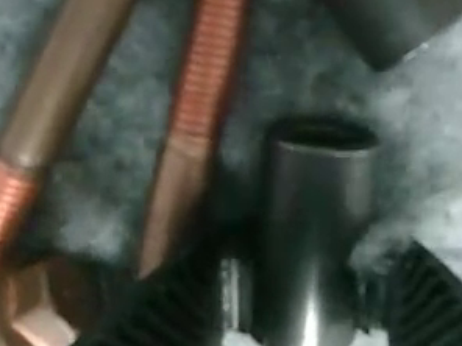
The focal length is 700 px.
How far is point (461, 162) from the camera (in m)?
0.12
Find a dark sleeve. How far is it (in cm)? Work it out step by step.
Location: (314, 186)
Edges: (252, 229), (354, 243)
Apparent size = sqrt((354 - 252)^2 + (243 - 229)^2) = 103 px
Real size: about 1.6 cm
Depth = focal length * real size / apparent size = 700 * 1.6 / 103 = 10.9 cm
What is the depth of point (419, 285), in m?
0.11
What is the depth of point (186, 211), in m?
0.12
